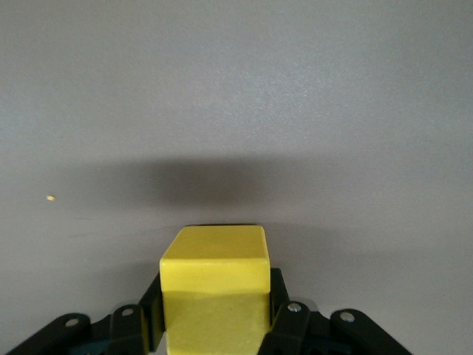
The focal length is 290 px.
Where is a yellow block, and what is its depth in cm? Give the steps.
Pixel: (214, 268)
Edges: (162, 290), (269, 290)
Span in the image = 269 - 162 = 107 px
Physical span ≈ 4.8 cm
Distance = focal length * physical span / span in the image = 290 * 4.8 / 107 = 13.0 cm
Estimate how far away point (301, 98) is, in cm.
16.8
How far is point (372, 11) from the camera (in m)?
0.162
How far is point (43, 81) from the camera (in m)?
0.169
